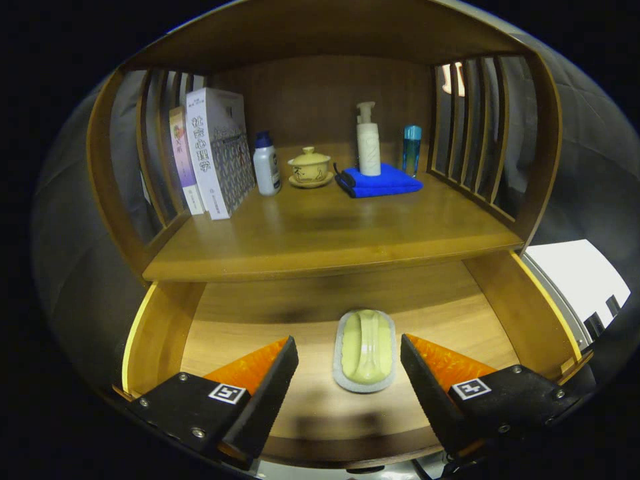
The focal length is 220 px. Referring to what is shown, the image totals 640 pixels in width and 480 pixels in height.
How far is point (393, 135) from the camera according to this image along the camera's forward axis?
42.9 cm

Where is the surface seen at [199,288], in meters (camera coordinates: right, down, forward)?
(-0.211, 0.092, 0.328)

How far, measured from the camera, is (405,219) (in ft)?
0.926

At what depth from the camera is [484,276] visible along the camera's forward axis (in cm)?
27.7

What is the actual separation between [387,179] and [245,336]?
0.377 meters

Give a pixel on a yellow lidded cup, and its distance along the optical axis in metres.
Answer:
(310, 167), 0.363 metres

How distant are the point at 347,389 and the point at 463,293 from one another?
24.4 cm

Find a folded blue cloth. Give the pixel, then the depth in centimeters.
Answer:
[380,181], 35.9 centimeters

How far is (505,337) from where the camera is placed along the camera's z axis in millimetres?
200

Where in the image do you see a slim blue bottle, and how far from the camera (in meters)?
(411, 150), 0.366 meters

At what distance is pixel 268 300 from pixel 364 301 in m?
0.146

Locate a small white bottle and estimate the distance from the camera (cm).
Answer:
[267,165], 34.4 cm

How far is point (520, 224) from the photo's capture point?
0.684 ft

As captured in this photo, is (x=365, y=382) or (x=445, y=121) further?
(x=445, y=121)

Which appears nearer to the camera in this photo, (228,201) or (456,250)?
(456,250)

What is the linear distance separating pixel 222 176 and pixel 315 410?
14.89 inches

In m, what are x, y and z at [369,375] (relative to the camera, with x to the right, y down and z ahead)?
(0.046, 0.160, 0.180)

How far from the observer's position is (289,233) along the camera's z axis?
0.275m

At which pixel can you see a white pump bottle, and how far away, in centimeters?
(369, 139), 36.4 centimeters

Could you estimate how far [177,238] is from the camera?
29.1cm

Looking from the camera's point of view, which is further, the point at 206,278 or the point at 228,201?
the point at 228,201

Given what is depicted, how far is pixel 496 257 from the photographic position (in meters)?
0.248
